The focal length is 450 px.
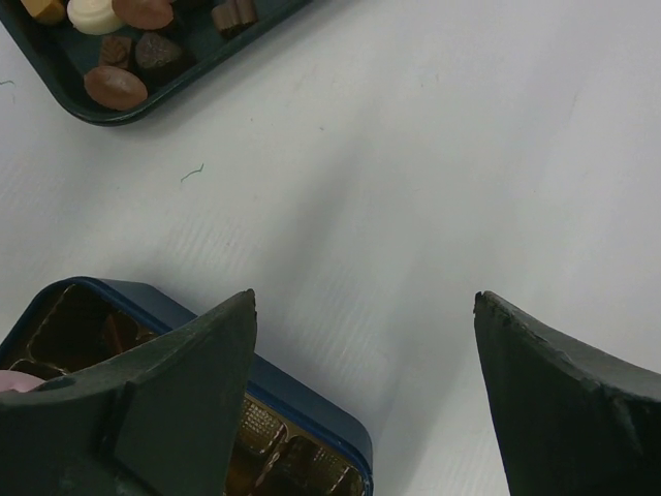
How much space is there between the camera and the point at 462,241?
262mm

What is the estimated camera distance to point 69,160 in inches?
11.39

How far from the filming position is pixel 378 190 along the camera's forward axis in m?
0.270

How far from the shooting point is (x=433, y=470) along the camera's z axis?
0.806 ft

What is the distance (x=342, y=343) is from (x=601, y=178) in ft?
0.613

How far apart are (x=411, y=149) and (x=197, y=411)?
0.212m

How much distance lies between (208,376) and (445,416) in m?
0.183

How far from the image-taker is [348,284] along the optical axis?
26.4 centimetres

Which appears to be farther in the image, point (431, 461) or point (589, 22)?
point (589, 22)

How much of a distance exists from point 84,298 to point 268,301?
93mm

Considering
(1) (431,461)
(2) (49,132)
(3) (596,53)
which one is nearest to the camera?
(1) (431,461)

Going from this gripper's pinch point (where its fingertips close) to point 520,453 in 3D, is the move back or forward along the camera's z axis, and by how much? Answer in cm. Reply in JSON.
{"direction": "back", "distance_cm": 4.9}

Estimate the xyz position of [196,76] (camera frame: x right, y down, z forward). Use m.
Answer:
(-0.077, -0.100, 0.267)

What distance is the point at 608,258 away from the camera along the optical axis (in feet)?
0.829

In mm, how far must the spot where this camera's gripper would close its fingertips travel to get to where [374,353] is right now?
118

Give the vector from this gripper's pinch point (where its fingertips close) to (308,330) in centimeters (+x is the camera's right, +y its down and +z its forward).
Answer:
(-2.4, 3.1, 11.3)

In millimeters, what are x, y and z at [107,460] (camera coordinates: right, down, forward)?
(-32, 31, 68)

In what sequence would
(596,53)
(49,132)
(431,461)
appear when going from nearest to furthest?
(431,461) < (596,53) < (49,132)

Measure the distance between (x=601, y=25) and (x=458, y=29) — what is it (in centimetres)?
9.3

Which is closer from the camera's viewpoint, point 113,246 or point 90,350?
point 90,350

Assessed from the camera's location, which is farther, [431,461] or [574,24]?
[574,24]

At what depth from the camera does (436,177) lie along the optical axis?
0.268 meters

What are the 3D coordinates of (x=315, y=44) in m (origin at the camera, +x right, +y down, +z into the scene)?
(-0.009, -0.130, 0.286)

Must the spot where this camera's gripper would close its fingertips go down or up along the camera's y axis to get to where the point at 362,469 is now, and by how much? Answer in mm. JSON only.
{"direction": "down", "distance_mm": 80}

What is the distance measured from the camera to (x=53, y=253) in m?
0.282

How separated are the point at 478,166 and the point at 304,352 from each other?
6.02 inches

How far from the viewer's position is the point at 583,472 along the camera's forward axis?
0.231 feet
